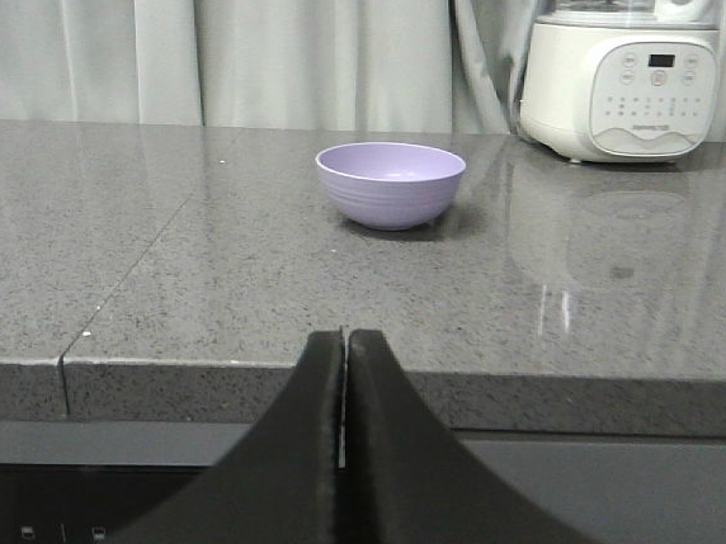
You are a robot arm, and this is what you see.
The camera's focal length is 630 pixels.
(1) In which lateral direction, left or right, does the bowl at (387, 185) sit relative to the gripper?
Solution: Right
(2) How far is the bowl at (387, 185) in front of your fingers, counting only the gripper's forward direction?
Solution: 38.0cm
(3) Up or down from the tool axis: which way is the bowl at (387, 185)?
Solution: Down
